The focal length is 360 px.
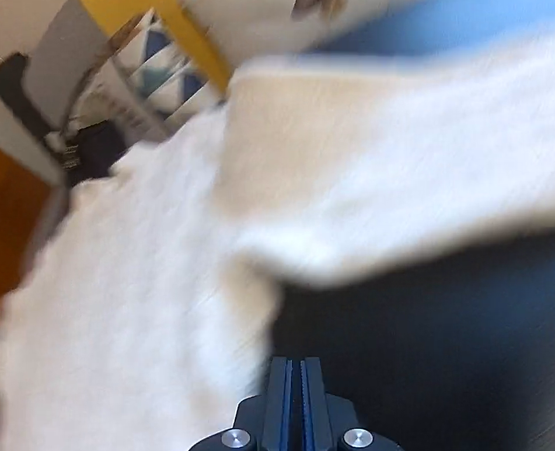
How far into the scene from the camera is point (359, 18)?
1.933 ft

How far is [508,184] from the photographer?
0.11 meters

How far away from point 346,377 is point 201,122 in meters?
0.26

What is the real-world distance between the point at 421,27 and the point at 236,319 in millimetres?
225

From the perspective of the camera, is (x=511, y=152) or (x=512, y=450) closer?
(x=512, y=450)

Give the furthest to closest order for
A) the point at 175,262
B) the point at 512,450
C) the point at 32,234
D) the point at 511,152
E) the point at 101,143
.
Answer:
the point at 32,234 > the point at 101,143 > the point at 175,262 > the point at 511,152 > the point at 512,450

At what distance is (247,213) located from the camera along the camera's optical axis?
19.2 centimetres

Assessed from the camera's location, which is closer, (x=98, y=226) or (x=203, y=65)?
(x=98, y=226)

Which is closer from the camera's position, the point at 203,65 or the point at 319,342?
the point at 319,342

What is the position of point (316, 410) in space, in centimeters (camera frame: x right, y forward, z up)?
(0.9, 7.9, -4.5)

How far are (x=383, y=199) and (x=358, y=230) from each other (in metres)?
0.02

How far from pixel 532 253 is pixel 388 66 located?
0.500 ft

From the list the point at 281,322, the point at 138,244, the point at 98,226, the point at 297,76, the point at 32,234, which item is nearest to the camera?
the point at 281,322

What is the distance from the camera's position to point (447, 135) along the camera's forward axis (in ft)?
0.46

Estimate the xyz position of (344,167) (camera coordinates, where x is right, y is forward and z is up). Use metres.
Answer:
(0.031, 0.168, 0.028)

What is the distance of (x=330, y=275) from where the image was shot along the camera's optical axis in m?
0.14

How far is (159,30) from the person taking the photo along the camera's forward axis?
2.205 feet

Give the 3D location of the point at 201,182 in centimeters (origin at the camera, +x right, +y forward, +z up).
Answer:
(-5.4, 25.3, 3.1)

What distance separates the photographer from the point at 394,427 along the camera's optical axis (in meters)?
0.10

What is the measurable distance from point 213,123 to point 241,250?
0.15 metres

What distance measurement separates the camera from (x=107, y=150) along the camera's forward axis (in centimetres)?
72.9

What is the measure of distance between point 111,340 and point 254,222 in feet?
0.46

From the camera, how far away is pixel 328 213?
0.16m
